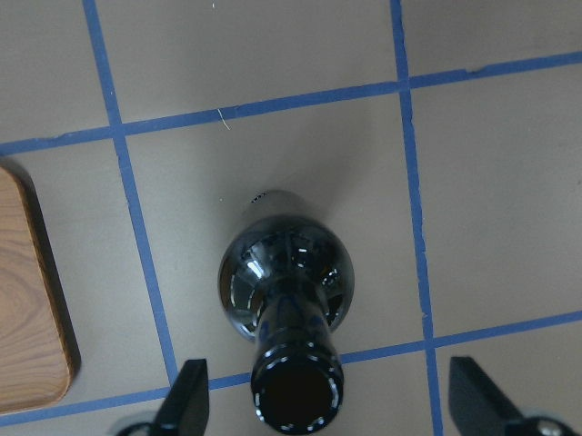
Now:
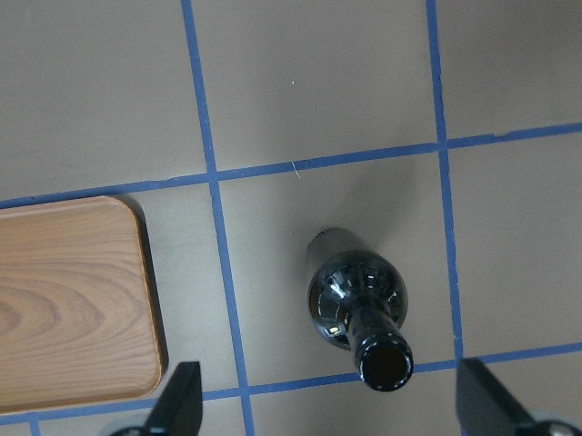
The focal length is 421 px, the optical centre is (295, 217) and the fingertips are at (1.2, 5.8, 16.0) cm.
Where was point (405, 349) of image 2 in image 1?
[328, 367]
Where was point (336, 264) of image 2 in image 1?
[258, 233]
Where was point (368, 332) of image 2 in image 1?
[278, 338]
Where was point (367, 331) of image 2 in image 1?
[278, 334]
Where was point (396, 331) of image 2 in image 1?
[324, 332]
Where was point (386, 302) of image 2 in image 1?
[320, 286]
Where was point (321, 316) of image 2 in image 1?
[235, 307]
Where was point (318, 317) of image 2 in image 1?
[232, 308]
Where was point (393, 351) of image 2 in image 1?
[311, 372]
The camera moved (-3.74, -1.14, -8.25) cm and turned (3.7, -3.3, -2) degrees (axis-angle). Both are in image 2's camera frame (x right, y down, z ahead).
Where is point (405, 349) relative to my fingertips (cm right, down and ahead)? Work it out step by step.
Match in image 1: (328, 367)
Lens distortion: small
Without the rotation = (328, 367) rotated by (-3.7, 3.3, 2) degrees = (348, 401)
Parallax in x = 348 - 405 = -57 px
Pixels from centre = 348 - 295 = 53 px
Depth = (focal length * move right - pixels from centre * move ahead) / parallax = (421 * (-3.74) - 53 * (-8.25)) / (-57) = (-1574.54 - (-437.25)) / (-57) = -1137.29 / (-57) = 20.0 cm
Right of the camera = (x - centre x) * depth / focal length = (405 - 295) * 20.0 / 421 = 5.2 cm
Down from the camera = (y - centre y) * depth / focal length = (349 - 217) * 20.0 / 421 = 6.3 cm
Offset = (right, down, depth) - fingertips = (5.2, 6.3, 20.0) - (1.2, 5.8, 16.0) = (4.0, 0.5, 4.0) cm
Between the fingers? no
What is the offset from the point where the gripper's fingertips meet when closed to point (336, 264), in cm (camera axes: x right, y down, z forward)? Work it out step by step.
Match in image 1: (258, 233)
Lens distortion: small
Without the rotation = (258, 233) rotated by (-3.7, 3.3, 2) degrees = (281, 259)
Parallax in x = 281 - 336 = -55 px
Pixels from centre = 281 - 295 = -14 px
Depth = (focal length * move right - pixels from centre * move ahead) / parallax = (421 * (-3.74) - (-14) * (-8.25)) / (-55) = (-1574.54 - 115.5) / (-55) = -1690.04 / (-55) = 30.7 cm
Right of the camera = (x - centre x) * depth / focal length = (336 - 295) * 30.7 / 421 = 3.0 cm
Down from the camera = (y - centre y) * depth / focal length = (264 - 217) * 30.7 / 421 = 3.4 cm
Offset = (right, down, depth) - fingertips = (3.0, 3.4, 30.7) - (1.2, 5.8, 16.0) = (1.8, -2.4, 14.7) cm
Between the fingers? no
